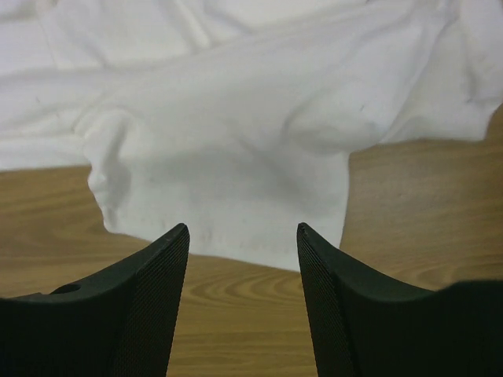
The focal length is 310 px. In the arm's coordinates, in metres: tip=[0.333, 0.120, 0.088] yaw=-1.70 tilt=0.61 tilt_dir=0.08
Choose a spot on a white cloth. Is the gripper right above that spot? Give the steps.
White cloth: pixel (217, 115)
Going straight down, the gripper lands at: (260, 188)
Error right in the picture ~ -0.029 m
Error up in the picture ~ 0.052 m
Picture right, in the arm's axes = (cos(yaw), sin(yaw)) = (cos(-1.70), sin(-1.70)) = (-0.129, -0.992)
Picture up, in the arm's axes = (-sin(yaw), cos(yaw)) = (0.992, -0.129)
Move = error right * picture right + error up * picture up = -0.029 * (-0.129, -0.992) + 0.052 * (0.992, -0.129) = (0.055, 0.022) m
Target = tip + move = (0.333, 0.120) + (0.055, 0.022) = (0.388, 0.142) m
Distance to move = sqrt(0.055**2 + 0.022**2) = 0.059 m
Lined up (within 0.02 m)? 0.059 >= 0.02, so no
